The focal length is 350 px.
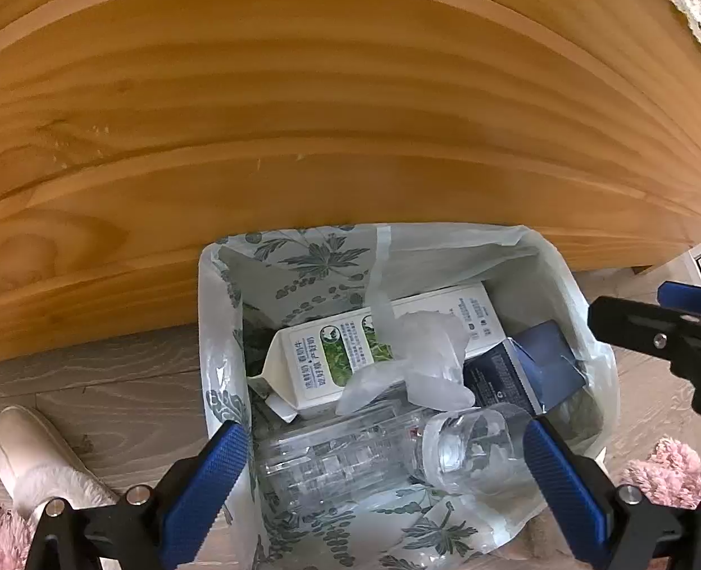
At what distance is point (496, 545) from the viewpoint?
0.14 meters

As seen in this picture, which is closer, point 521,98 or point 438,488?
point 521,98

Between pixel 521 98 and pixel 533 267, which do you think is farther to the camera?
pixel 533 267

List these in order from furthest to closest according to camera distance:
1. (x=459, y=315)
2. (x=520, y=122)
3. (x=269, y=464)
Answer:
1. (x=459, y=315)
2. (x=269, y=464)
3. (x=520, y=122)

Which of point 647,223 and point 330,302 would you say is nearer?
point 330,302

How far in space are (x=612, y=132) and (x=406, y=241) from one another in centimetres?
15.4

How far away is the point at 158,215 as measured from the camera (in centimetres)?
15.1

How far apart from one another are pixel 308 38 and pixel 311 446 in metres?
0.22

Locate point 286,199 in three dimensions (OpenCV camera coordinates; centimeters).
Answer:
(-3.3, -4.4, 17.1)

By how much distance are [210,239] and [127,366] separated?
23.8cm

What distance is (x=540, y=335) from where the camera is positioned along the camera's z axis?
22.9 centimetres

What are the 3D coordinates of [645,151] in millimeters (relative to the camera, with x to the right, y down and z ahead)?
(207, -107, 168)

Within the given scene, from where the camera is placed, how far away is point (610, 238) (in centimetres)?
32.6

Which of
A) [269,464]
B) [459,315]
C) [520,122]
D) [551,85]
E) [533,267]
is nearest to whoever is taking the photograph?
[551,85]

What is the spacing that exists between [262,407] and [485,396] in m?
0.19

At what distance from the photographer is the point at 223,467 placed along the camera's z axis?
91mm

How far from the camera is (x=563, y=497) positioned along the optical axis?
67 millimetres

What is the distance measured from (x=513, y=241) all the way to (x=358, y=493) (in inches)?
8.84

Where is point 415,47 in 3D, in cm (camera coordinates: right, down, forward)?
(2.1, -8.7, 10.3)

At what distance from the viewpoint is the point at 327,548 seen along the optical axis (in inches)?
6.51

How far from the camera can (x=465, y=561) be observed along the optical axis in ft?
0.45

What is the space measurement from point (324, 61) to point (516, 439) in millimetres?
268

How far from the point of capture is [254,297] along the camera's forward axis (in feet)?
0.76
